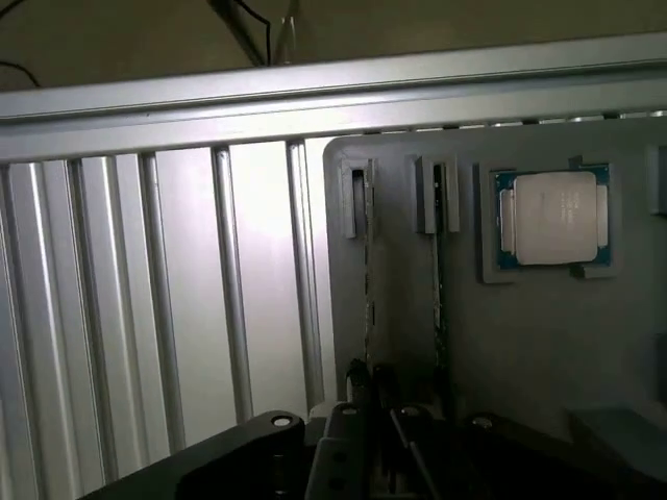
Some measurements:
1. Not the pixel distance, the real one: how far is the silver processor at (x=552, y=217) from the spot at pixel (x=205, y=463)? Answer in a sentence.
The distance is about 172 mm.
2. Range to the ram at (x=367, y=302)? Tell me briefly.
191 mm from the camera.
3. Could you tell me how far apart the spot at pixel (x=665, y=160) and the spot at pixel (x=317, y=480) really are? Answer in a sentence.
My estimate is 212 mm.
